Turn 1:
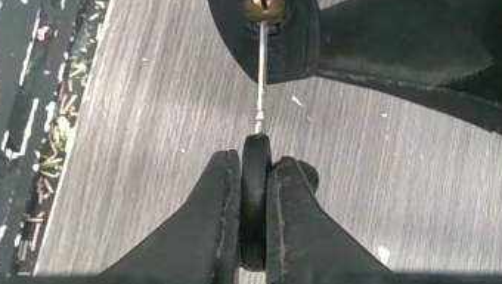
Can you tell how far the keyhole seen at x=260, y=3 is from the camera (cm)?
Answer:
17.4 centimeters
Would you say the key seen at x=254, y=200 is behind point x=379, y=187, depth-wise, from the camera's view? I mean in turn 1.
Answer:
No
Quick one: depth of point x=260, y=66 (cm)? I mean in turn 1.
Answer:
19.0 centimeters
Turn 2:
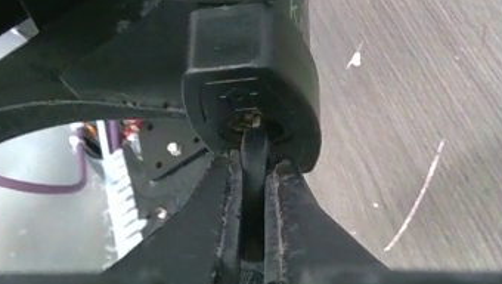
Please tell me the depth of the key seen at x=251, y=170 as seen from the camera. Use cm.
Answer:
13.0 centimeters
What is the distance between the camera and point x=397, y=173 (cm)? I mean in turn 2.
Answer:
41.9 centimeters
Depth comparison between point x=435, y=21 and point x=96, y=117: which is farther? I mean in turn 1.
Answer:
Point x=96, y=117
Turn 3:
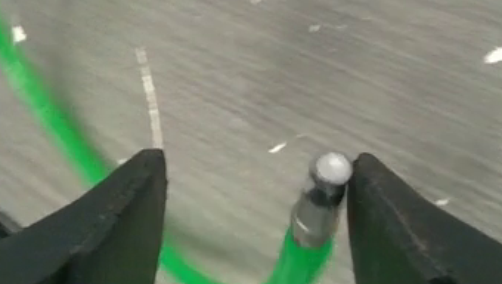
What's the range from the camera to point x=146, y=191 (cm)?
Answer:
12.6 centimeters
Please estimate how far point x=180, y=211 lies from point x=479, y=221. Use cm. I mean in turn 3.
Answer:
14.4 centimeters
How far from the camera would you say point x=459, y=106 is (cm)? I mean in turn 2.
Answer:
41.1 centimeters
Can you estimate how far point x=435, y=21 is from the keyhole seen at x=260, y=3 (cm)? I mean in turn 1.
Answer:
5.8 centimeters
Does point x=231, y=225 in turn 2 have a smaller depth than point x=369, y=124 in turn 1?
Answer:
Yes
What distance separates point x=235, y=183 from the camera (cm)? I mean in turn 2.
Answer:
12.0 centimeters
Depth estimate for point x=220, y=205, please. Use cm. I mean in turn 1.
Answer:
10.7 centimeters
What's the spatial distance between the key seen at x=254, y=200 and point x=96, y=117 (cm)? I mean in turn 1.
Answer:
23.0 centimeters
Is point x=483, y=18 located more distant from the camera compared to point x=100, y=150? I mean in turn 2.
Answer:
No
